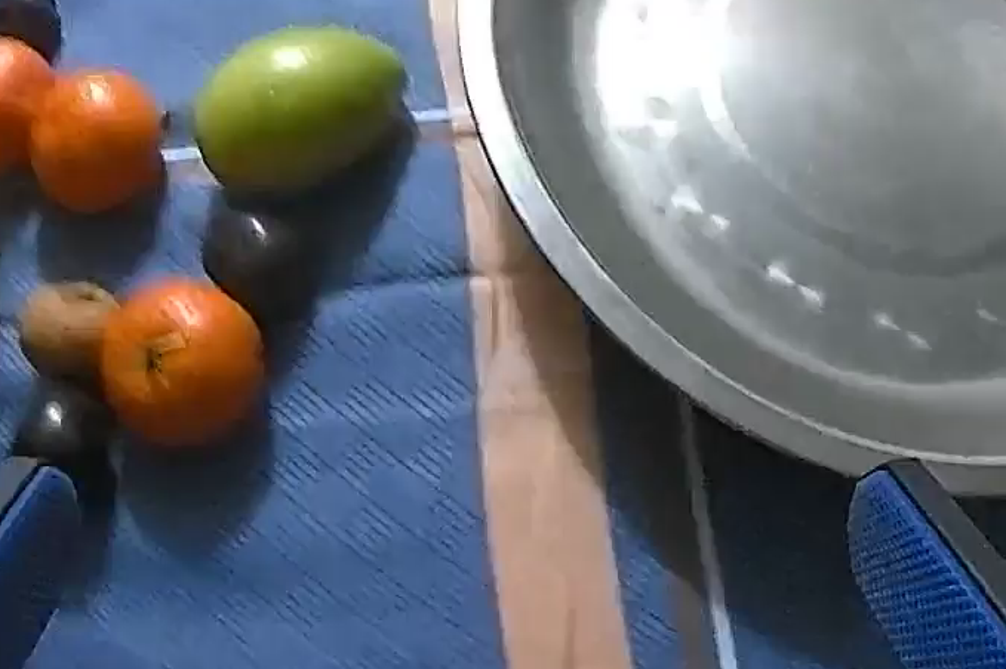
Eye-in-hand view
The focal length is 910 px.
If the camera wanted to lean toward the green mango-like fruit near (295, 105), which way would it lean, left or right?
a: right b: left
b

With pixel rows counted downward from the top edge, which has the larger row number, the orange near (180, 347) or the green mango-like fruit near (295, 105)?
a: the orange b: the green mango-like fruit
a

